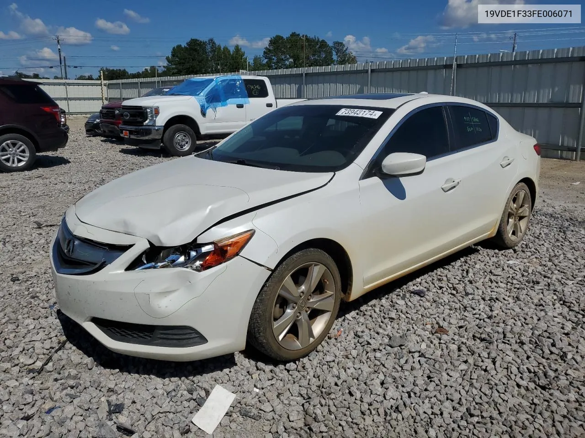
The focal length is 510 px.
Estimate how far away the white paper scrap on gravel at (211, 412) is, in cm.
287.7
